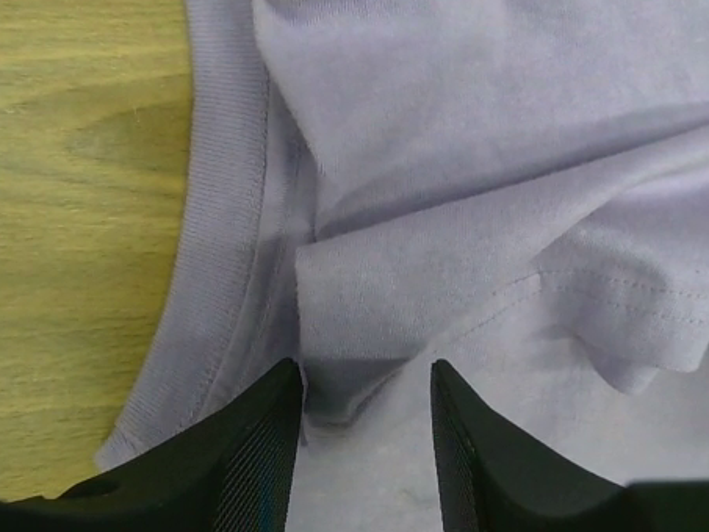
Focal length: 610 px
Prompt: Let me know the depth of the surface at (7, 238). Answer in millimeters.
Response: I'd estimate 144 mm.

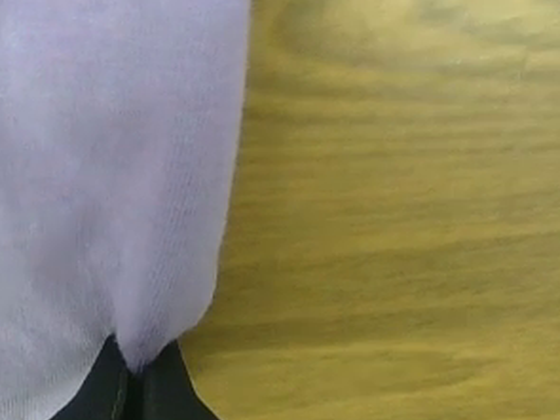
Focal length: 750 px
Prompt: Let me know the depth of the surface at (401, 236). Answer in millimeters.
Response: I'd estimate 135 mm.

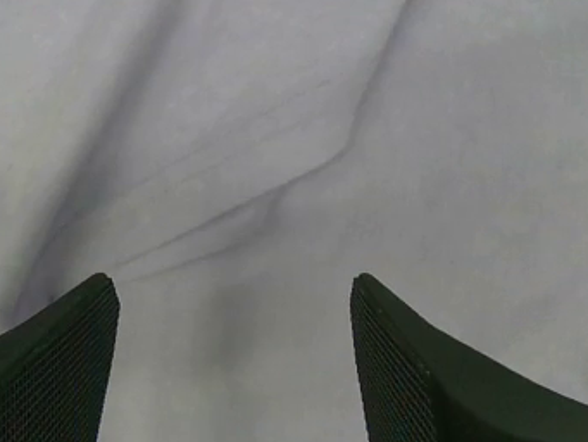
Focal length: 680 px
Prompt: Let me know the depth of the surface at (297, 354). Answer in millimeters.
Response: I'd estimate 212 mm.

